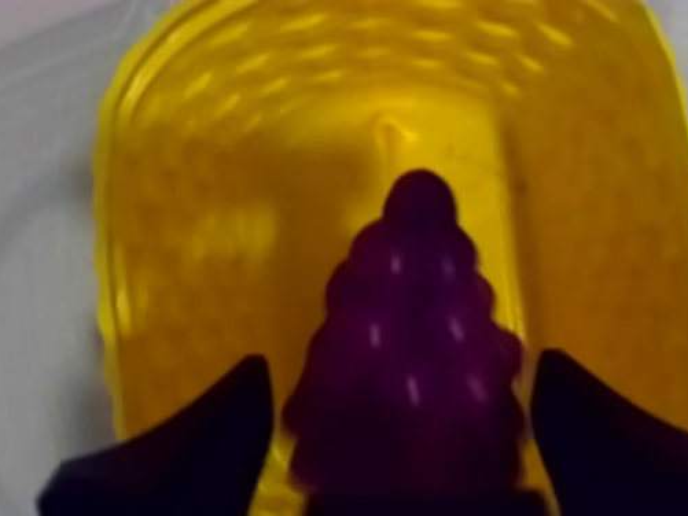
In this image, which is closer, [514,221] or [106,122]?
[106,122]

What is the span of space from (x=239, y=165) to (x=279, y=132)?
0.090ft

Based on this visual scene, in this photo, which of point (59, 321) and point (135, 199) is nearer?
point (135, 199)

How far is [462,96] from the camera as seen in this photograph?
0.813 ft

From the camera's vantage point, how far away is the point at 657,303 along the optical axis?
15.7 cm

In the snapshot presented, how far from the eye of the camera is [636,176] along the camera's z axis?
16.2 cm

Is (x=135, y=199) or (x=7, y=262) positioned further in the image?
(x=7, y=262)

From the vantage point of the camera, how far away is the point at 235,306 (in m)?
0.24

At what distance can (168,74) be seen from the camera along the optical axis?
0.18 metres

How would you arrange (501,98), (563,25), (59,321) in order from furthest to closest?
(59,321) → (501,98) → (563,25)

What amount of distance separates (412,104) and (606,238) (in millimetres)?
118

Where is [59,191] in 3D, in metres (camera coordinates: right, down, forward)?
(-0.173, -0.040, 0.287)

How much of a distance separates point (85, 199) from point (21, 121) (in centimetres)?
8.4

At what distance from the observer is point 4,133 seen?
0.974 feet

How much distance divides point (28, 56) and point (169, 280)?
236mm

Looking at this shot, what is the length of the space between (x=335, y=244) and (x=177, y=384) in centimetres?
10.8

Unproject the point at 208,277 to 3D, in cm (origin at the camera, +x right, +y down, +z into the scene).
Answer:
(-5.7, 0.8, 22.0)

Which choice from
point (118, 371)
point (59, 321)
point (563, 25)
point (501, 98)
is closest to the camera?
point (118, 371)

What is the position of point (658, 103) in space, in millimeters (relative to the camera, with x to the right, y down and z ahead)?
(100, -50, 143)

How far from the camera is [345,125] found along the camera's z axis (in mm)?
260

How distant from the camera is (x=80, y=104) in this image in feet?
0.95

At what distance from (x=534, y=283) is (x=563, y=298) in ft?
0.07

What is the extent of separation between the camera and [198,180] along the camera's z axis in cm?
21.8
